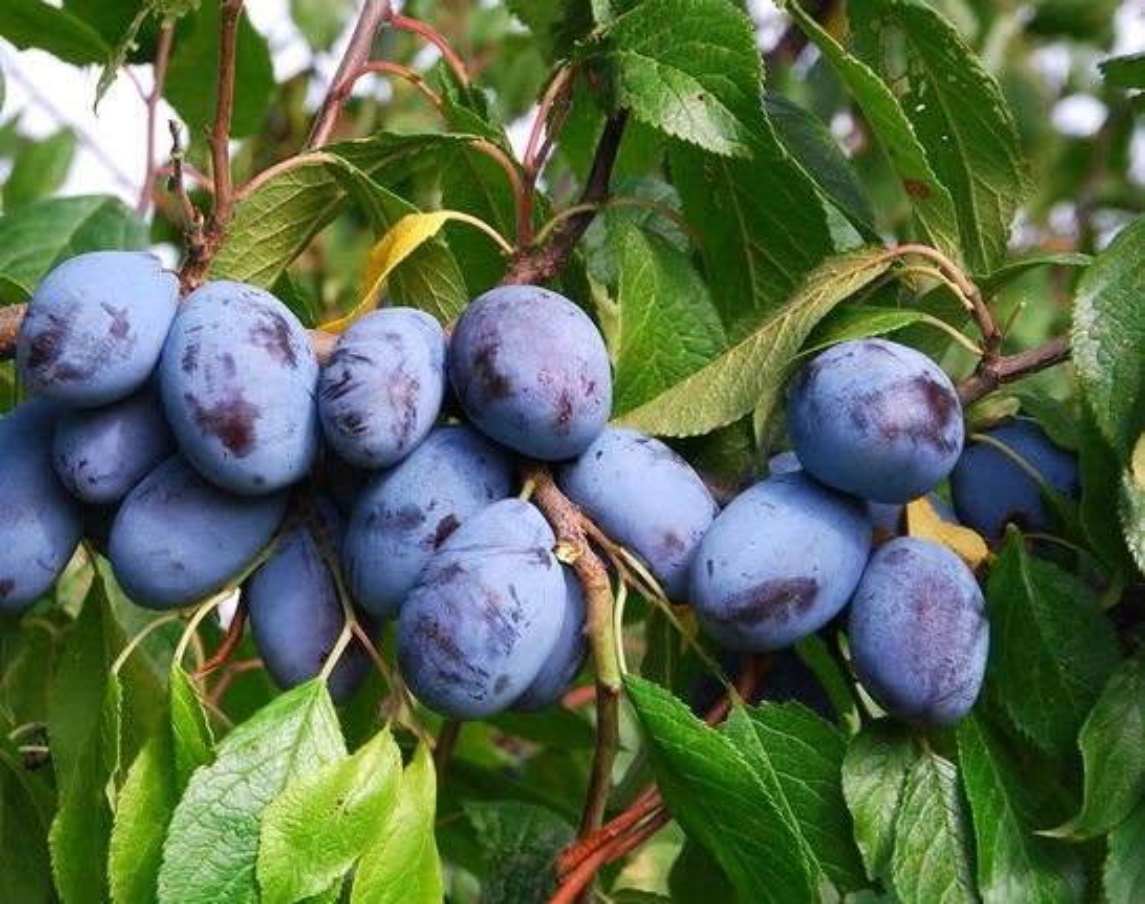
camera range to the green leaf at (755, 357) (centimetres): 53.0
